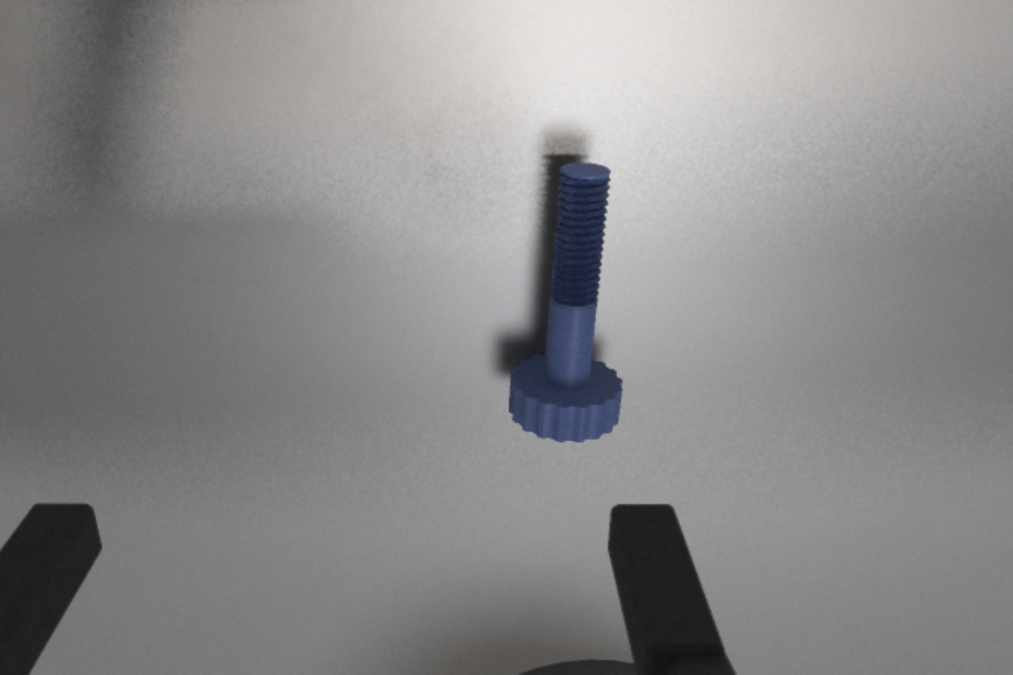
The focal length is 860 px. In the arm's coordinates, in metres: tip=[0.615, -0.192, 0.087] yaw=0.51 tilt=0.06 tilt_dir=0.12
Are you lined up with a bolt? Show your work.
Bolt: pixel (566, 375)
Where the gripper would land: (376, 283)
Error right in the image ≈ 0.039 m
Error up in the image ≈ -0.015 m
Image right, in the arm's axes = (cos(yaw), sin(yaw)) = (cos(0.51), sin(0.51)) = (0.873, 0.488)
Image up, in the arm's axes = (-sin(yaw), cos(yaw)) = (-0.488, 0.873)
Move = error right × image right + error up × image up = 0.039 × (0.873, 0.488) + (-0.015) × (-0.488, 0.873) = (0.041, 0.006) m
Target = tip + move = (0.615, -0.192) + (0.041, 0.006) = (0.656, -0.186) m
Distance to move = √(0.041² + 0.006²) = 0.041 m
Lined up (within 0.02 m)? 0.041 ≥ 0.02, so no
